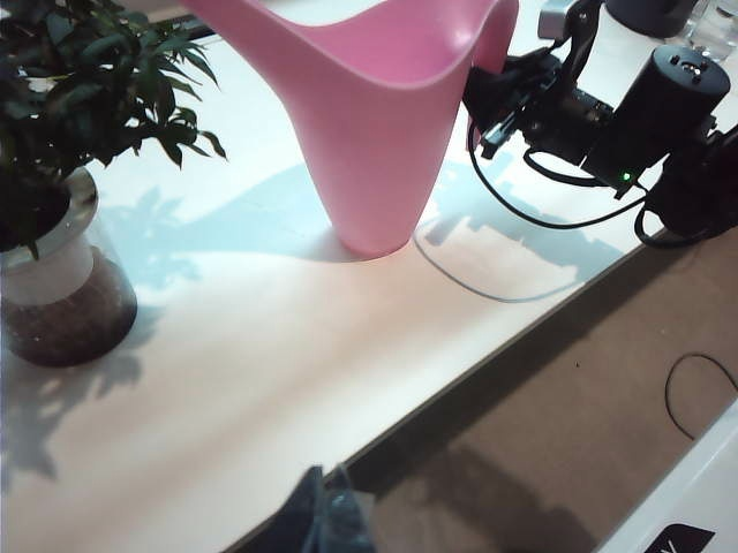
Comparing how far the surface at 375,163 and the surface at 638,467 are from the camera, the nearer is the surface at 375,163.
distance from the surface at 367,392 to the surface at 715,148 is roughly 32 cm
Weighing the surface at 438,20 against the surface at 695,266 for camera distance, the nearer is the surface at 438,20.
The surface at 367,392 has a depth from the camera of 44 cm.
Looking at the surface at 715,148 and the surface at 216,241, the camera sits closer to the surface at 715,148.
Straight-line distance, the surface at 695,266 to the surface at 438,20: 144 cm.
